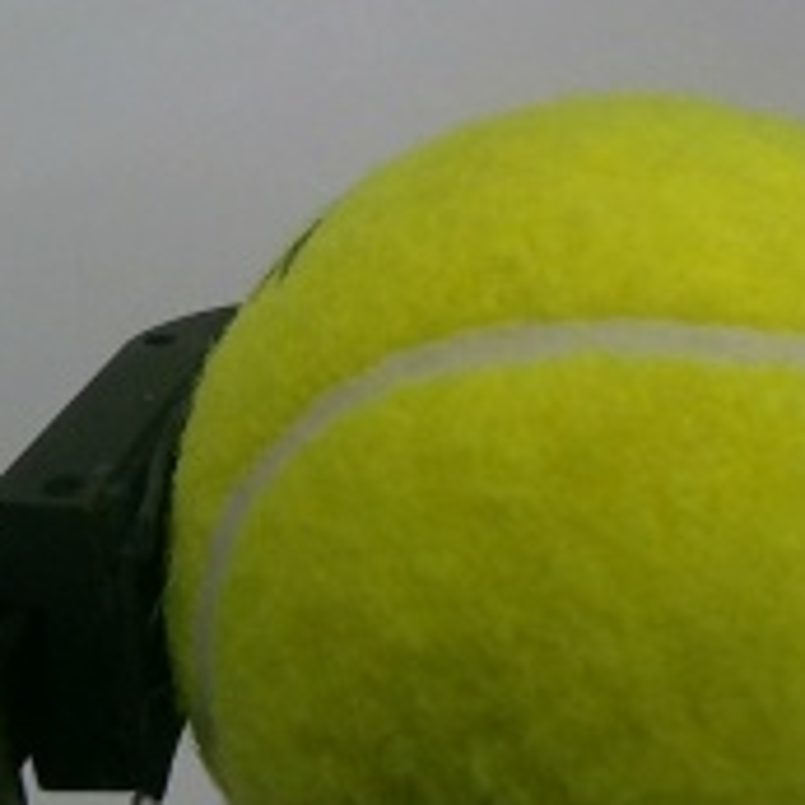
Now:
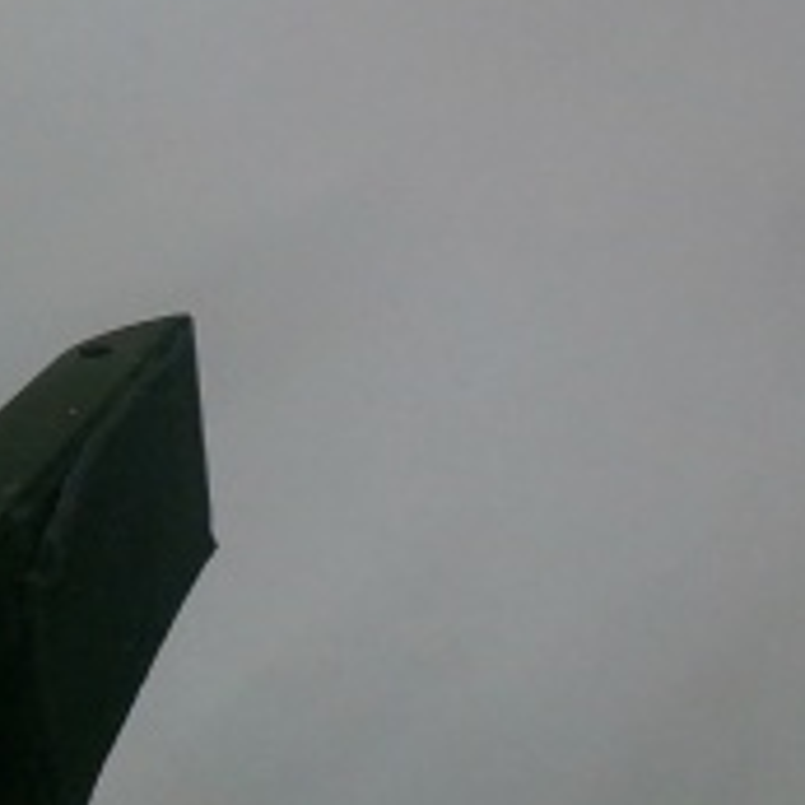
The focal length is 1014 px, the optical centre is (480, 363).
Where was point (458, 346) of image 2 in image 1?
hidden
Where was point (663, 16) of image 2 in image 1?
out of view
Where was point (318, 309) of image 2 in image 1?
hidden
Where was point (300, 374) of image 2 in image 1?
hidden
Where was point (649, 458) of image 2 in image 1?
hidden
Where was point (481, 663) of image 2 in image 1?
hidden
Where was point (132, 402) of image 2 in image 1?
on the gripper
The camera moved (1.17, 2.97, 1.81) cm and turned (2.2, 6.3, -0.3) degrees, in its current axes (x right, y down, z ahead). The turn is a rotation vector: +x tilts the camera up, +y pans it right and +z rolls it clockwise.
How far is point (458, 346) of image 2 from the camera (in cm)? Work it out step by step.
Match in image 1: hidden, so can't triangulate
Depth ≈ 25.3 cm
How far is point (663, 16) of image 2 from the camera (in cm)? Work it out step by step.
Match in image 1: out of view, so can't triangulate
Depth ≈ 33.8 cm
